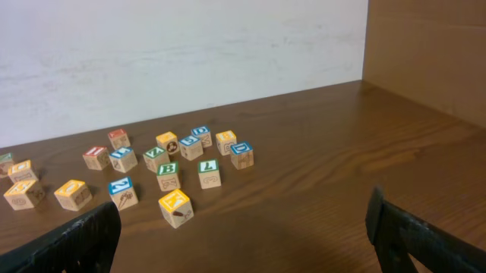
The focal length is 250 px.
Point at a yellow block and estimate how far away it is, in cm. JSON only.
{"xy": [176, 198], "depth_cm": 31.0}
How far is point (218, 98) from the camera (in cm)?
62.8
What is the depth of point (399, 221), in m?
0.08
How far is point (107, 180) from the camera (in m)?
0.40
